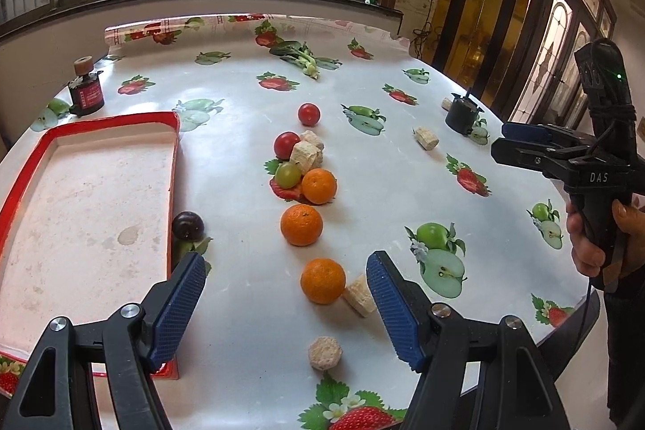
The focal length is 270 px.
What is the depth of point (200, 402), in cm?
13.3
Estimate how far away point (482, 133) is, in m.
0.45
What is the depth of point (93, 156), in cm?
28.3
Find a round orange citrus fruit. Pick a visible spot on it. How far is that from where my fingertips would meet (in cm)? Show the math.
Where the fingertips would meet: pixel (284, 254), depth ≈ 13.1 cm
Round orange citrus fruit: pixel (320, 183), depth ≈ 26.3 cm
Ahead = object depth - fingertip depth = 26.3 - 13.1 = 13.2 cm
Right of the fingertips ≈ 3.4 cm
Down from the fingertips ≈ -3.5 cm
Total distance = √(ahead² + right² + down²) = √(13.2² + 3.4² + (-3.5)²) = 14.1 cm
